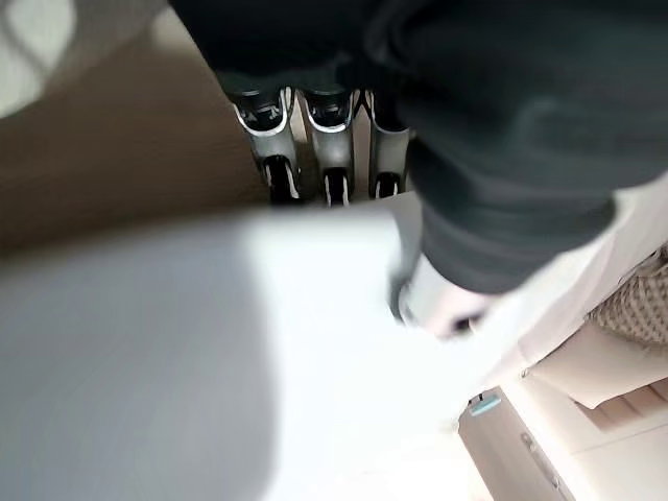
<question>What distance is the spot at (265, 86) from the camera at in centimeters? Tell me briefly.</question>
<answer>About 10.2 centimeters from the camera.</answer>
<question>How far is it from the spot at (297, 72) over to the spot at (265, 86) in centimeters? Answer in a sentence.</question>
<answer>I'd say 1.5 centimeters.</answer>
<question>What depth would a depth sensor at the camera report for the spot at (297, 72) in centimeters? Tell me briefly.</question>
<answer>9.3 centimeters from the camera.</answer>
<question>Out of the spot at (491, 53) and the spot at (428, 130), which is closer in? Tell me briefly.</question>
<answer>The spot at (491, 53), by the look of it.</answer>
<question>How far away does the spot at (452, 20) sit from the point where this was shot in centimeters? Answer in a sentence.</question>
<answer>I'd estimate 8.9 centimeters.</answer>
<question>distance from camera to the spot at (396, 65) in centimeters? Answer in a sentence.</question>
<answer>The spot at (396, 65) sits about 8.4 centimeters away.</answer>
<question>Depth estimate for the spot at (342, 70), please. Measure in centimeters. Tell me briefly.</question>
<answer>Somewhere near 8.7 centimeters.</answer>
